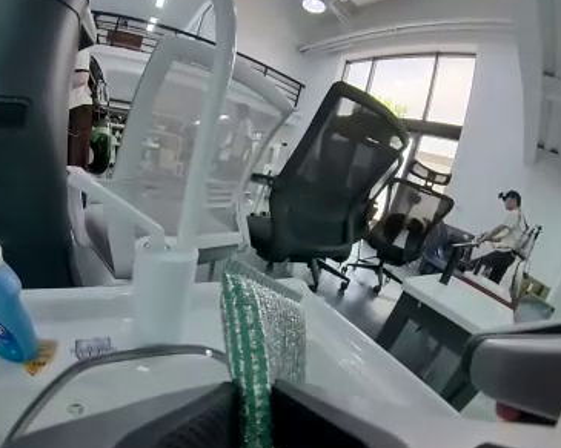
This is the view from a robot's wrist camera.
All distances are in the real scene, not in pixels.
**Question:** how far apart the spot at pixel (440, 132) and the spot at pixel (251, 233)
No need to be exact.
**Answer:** About 4914 mm

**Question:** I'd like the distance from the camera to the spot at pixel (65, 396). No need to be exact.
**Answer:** About 110 mm

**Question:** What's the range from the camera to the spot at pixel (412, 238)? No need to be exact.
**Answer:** About 1867 mm

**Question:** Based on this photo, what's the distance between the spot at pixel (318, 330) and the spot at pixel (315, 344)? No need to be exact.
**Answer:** About 25 mm

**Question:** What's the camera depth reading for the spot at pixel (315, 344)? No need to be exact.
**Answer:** About 282 mm

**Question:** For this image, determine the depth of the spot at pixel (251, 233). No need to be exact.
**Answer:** About 856 mm

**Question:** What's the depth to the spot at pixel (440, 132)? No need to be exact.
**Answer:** About 4116 mm

